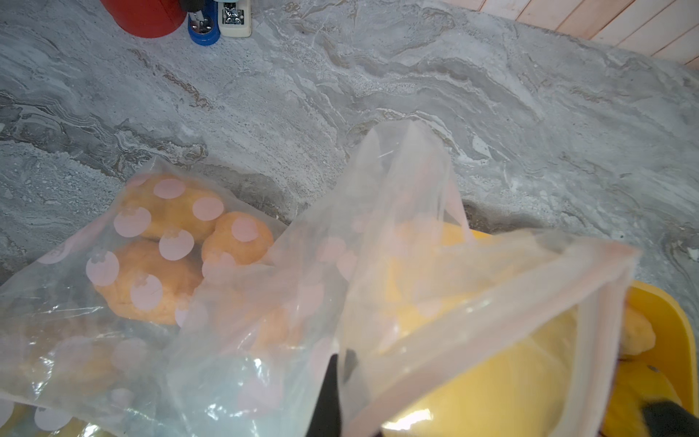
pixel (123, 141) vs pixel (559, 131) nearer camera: Pixel (123, 141)
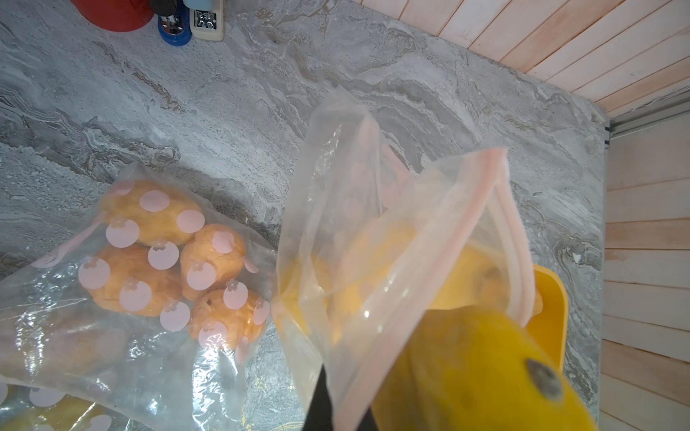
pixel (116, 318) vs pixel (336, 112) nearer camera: Pixel (116, 318)
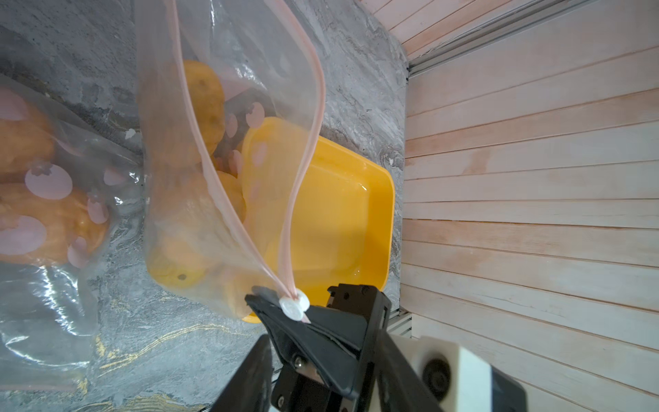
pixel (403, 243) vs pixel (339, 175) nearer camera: Pixel (339, 175)
